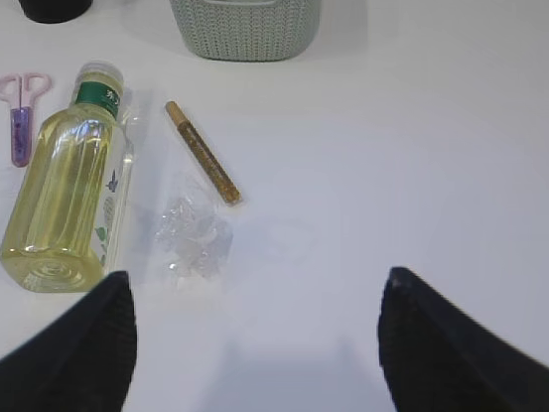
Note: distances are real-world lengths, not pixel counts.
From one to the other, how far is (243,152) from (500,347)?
1.184 feet

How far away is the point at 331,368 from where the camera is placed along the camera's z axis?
0.327 meters

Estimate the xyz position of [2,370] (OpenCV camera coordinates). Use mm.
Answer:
(-42, 26, 76)

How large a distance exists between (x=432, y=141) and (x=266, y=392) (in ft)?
0.858

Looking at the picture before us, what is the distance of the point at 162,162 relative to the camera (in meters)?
0.424

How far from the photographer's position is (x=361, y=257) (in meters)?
0.374

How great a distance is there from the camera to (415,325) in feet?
0.328

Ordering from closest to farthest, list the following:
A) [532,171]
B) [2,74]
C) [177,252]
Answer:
1. [177,252]
2. [532,171]
3. [2,74]

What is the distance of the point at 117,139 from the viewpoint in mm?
386

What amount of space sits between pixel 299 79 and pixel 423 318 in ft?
1.374

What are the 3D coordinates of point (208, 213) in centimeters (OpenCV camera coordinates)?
(-5.3, 0.6, 39.4)

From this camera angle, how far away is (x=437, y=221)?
1.292 feet

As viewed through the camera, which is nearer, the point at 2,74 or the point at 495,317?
the point at 495,317

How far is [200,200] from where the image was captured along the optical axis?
1.321ft

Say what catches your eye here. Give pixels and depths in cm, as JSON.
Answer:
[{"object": "plastic sheet", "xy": [195, 237], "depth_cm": 38.1}]

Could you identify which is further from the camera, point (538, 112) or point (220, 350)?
point (538, 112)

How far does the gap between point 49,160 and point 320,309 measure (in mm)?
222

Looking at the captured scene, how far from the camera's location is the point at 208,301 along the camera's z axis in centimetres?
35.2
